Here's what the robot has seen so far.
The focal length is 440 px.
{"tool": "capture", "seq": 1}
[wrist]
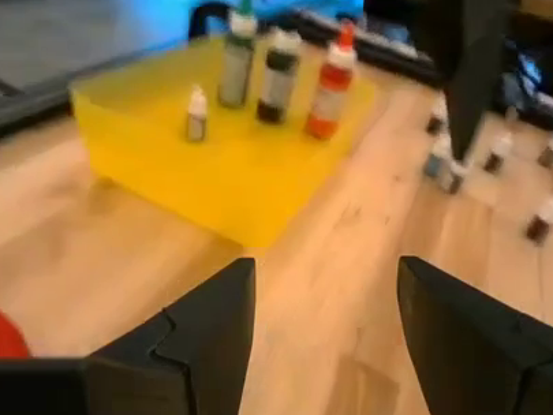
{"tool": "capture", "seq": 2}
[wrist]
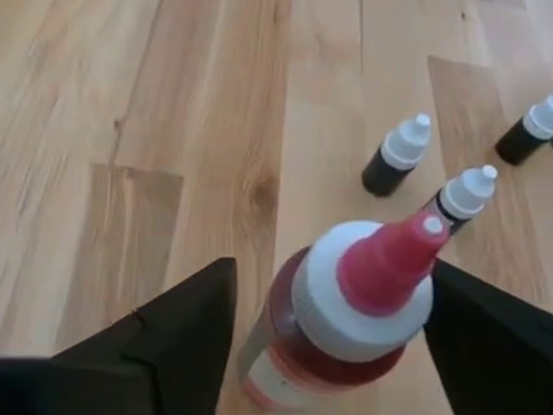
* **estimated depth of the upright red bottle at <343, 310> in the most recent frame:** 8.2 centimeters
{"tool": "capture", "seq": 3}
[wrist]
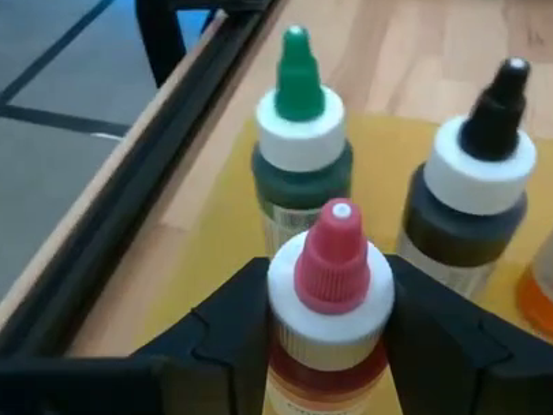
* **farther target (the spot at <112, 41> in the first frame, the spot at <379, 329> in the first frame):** the spot at <112, 41> in the first frame
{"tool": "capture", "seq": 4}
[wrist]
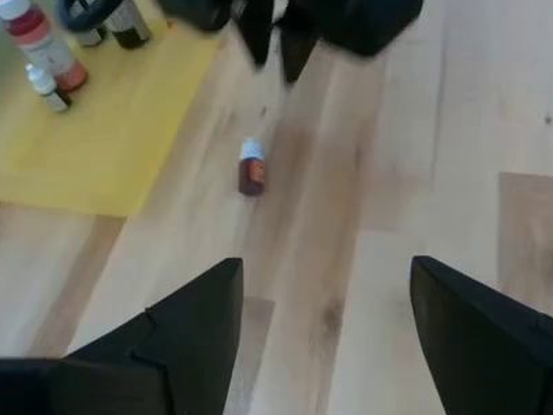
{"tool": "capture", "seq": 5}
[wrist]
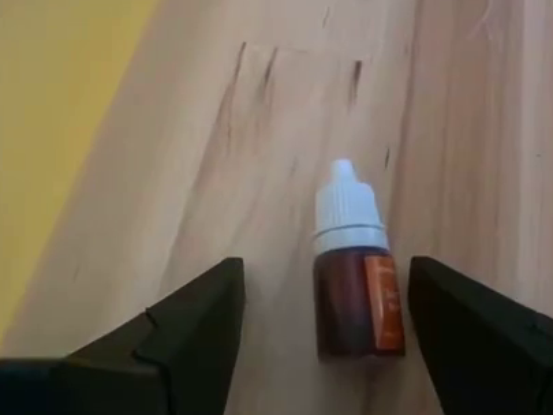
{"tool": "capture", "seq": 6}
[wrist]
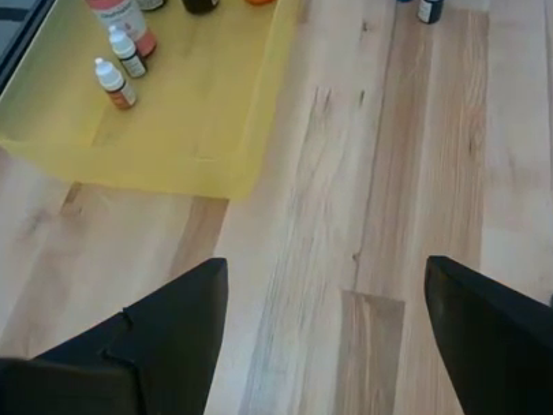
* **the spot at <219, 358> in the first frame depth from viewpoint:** 7.4 centimeters
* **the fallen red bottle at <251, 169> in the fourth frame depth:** 32.6 centimeters
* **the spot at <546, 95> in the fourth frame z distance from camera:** 32.3 centimeters
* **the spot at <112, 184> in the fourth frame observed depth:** 31.1 centimeters
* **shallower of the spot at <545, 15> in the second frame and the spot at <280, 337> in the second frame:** the spot at <280, 337> in the second frame
